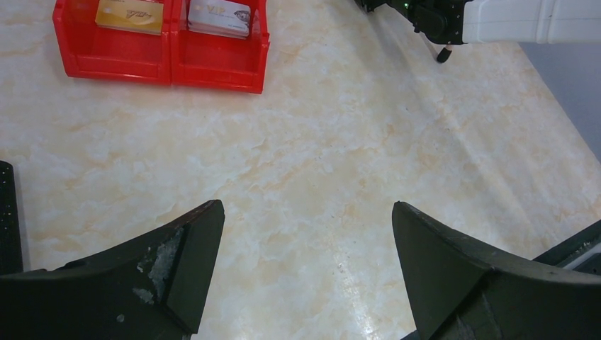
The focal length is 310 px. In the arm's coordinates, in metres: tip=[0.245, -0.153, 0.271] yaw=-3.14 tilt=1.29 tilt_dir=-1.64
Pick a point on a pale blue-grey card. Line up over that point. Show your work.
Pale blue-grey card: pixel (220, 15)
Going straight down, the gripper lands at: (254, 266)
Gap right in the picture ≈ -0.082 m
Gap up in the picture ≈ 0.358 m
Picture right, in the arm's axes = (cos(yaw), sin(yaw)) = (cos(-3.14), sin(-3.14)) = (-1.000, -0.002)
Picture up, in the arm's axes = (-sin(yaw), cos(yaw)) = (0.002, -1.000)
Move = gap right × picture right + gap up × picture up = -0.082 × (-1.000, -0.002) + 0.358 × (0.002, -1.000) = (0.083, -0.358) m
Goal = tip + move = (0.245, -0.153) + (0.083, -0.358) = (0.328, -0.511) m
Distance to move = √(0.083² + (-0.358)²) = 0.367 m
Lined up to begin with (within 0.02 m)? 0.367 ≥ 0.02, so no
